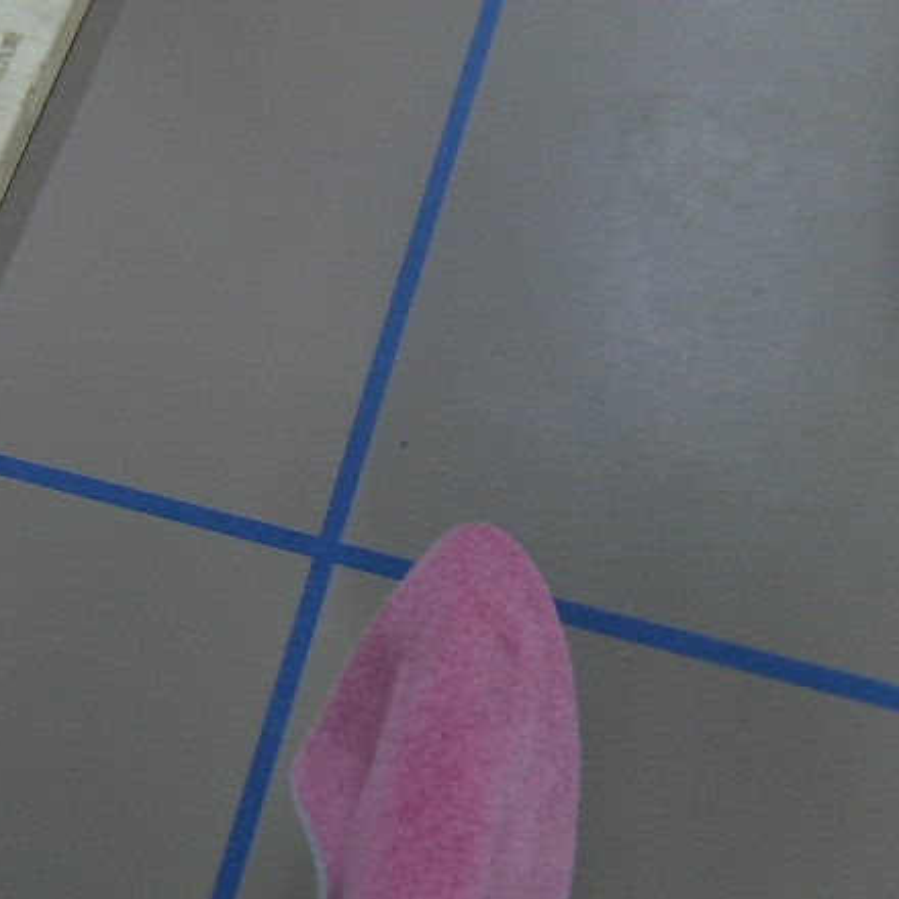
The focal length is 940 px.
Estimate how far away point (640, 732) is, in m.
0.380
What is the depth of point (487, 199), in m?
0.458
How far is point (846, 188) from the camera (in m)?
0.429
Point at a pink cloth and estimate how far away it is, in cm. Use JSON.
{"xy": [413, 893], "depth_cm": 15.9}
